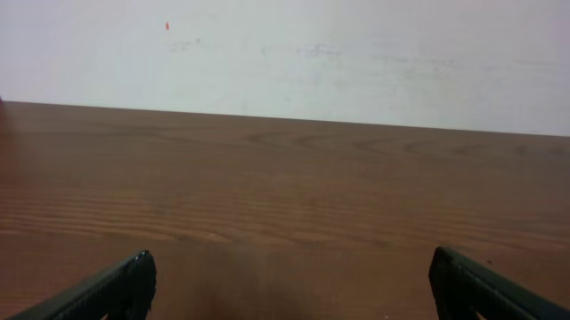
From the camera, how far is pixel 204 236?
324 mm

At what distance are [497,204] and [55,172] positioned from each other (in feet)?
2.08

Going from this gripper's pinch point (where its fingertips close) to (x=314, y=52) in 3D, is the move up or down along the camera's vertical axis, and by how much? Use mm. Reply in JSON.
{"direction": "up", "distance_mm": 244}

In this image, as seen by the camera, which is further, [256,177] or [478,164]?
[478,164]

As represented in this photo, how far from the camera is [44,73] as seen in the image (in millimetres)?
566

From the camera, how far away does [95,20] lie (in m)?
0.52

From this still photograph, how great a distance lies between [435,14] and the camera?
53.1cm

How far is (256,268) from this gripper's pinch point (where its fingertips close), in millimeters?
214

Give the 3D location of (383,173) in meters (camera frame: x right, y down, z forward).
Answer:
(0.155, 0.021, 0.467)

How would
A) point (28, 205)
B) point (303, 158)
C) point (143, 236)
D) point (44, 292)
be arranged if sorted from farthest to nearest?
point (303, 158), point (28, 205), point (143, 236), point (44, 292)

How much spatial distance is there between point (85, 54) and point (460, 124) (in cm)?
79.4

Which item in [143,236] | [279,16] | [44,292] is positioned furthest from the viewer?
[279,16]

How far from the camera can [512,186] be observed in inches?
18.25

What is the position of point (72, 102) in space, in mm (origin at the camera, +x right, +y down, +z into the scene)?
(-449, -122, 598)

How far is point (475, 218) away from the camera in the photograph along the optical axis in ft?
1.27

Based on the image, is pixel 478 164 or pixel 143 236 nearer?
pixel 143 236

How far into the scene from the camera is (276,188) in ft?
1.34

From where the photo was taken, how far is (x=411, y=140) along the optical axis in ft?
1.91

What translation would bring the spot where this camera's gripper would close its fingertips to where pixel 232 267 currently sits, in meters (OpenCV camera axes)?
(-0.055, 0.074, 0.197)

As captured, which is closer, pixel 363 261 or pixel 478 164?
pixel 363 261

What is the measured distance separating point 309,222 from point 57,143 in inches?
16.92

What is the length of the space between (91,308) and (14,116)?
26.52 inches

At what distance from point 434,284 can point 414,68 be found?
589 mm

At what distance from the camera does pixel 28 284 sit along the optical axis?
0.851 feet

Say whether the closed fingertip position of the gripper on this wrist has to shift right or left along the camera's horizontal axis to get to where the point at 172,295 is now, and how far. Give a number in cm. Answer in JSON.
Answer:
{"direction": "left", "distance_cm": 10.3}

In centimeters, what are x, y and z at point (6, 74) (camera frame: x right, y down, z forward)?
(-55.3, -17.1, 56.6)

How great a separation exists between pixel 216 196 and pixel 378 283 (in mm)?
223
